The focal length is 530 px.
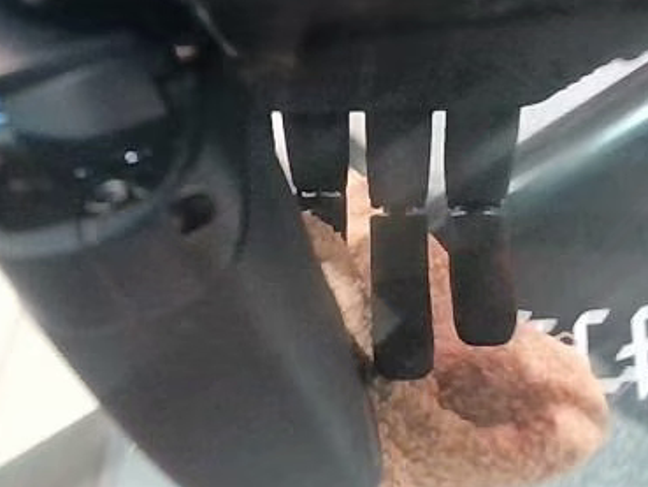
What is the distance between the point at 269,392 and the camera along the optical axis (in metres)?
0.069

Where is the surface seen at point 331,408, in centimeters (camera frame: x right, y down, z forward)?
(0.1, 2.4, 7.6)

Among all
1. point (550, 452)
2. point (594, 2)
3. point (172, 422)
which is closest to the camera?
point (594, 2)

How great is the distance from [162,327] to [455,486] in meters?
0.077

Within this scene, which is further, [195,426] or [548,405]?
[548,405]

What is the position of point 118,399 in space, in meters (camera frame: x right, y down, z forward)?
(-0.025, 0.020, 0.067)

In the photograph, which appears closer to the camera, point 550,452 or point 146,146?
point 146,146

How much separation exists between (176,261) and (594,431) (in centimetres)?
10.0

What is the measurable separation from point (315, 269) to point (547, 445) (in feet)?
0.234

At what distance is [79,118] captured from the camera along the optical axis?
0.052m

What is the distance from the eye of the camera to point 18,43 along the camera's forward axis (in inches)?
1.98

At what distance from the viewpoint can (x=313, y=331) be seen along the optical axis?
7.1 cm

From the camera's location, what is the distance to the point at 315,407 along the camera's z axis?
0.074m

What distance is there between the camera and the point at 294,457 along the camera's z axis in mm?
79

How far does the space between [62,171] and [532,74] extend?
53 millimetres

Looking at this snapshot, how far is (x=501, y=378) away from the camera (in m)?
0.110

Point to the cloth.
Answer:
[508,424]

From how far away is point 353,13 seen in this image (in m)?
0.050
